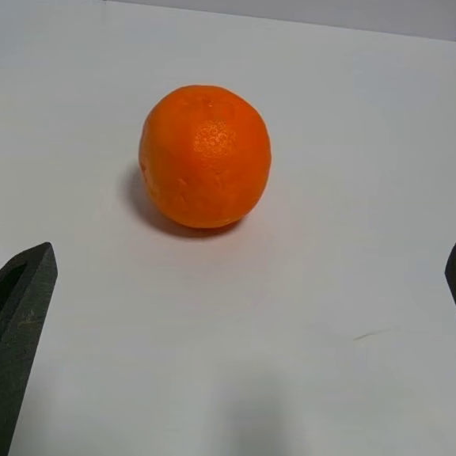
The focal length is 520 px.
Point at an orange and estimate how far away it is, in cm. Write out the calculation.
Position in the image: (205, 156)
Edge pixels: (205, 85), (205, 230)
Span in pixels = 230 - 85 = 145 px
True span: about 7.6 cm
Depth = focal length * true span / span in pixels = 520 * 7.6 / 145 = 27.3 cm
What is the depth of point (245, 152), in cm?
26.2
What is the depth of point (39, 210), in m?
0.304
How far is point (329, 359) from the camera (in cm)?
25.1
